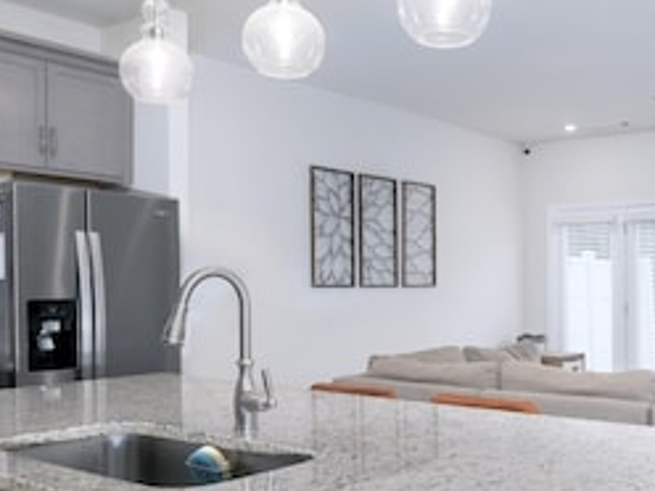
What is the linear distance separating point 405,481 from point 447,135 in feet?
19.8

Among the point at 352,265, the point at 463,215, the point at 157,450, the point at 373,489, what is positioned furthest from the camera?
the point at 463,215

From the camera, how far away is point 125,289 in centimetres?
420

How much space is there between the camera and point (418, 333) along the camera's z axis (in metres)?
6.79

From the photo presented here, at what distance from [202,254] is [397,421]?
3.23m

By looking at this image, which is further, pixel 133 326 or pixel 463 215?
pixel 463 215

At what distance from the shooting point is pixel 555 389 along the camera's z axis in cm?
348

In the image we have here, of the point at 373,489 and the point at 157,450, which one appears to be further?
the point at 157,450

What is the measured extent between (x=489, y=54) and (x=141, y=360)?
275 centimetres

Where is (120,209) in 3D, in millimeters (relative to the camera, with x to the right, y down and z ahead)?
(-982, -157, 4237)

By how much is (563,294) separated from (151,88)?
19.8ft

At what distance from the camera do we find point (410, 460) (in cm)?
160

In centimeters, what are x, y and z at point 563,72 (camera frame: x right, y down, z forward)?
(159, -114, 548)

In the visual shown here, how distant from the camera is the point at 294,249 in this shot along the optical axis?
18.9ft

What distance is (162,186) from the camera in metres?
4.65

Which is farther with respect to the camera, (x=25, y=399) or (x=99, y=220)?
(x=99, y=220)

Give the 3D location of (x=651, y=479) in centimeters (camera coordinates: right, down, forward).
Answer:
(56, 41, 136)

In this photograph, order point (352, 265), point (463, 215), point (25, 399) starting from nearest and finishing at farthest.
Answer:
point (25, 399) < point (352, 265) < point (463, 215)

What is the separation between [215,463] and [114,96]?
10.9ft

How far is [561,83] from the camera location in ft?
18.9

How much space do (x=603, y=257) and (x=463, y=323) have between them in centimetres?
156

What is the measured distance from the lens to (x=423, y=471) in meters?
1.50

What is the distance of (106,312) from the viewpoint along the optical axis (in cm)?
410
